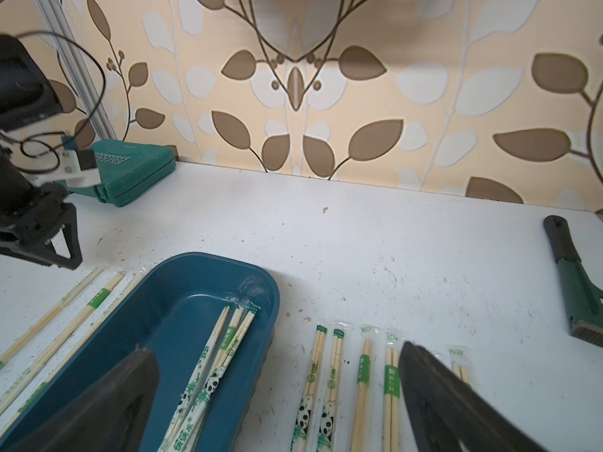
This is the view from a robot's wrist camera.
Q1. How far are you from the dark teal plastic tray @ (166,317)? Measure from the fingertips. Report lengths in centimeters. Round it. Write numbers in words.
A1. twenty-seven centimetres

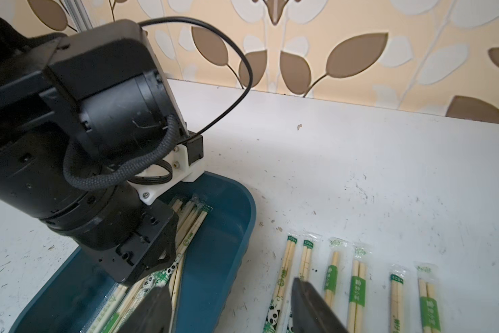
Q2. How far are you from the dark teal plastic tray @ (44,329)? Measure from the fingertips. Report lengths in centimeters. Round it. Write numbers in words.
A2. twenty-four centimetres

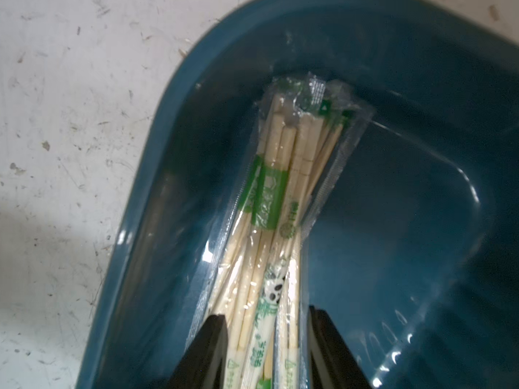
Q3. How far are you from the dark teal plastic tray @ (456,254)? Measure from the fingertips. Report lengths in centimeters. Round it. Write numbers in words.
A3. eleven centimetres

